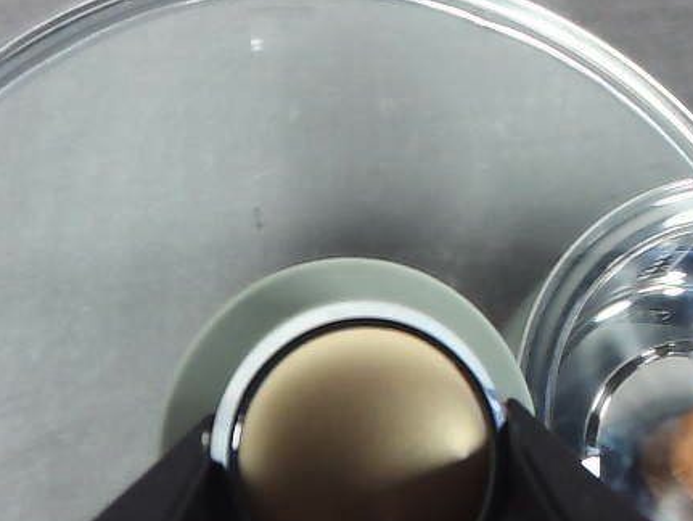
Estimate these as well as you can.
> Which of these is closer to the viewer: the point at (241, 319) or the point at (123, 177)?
point at (241, 319)
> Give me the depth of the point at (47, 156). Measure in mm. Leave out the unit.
506
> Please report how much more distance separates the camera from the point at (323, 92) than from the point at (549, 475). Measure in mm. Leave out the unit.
430
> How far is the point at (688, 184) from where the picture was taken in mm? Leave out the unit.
185
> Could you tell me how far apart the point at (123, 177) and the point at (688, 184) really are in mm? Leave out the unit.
393
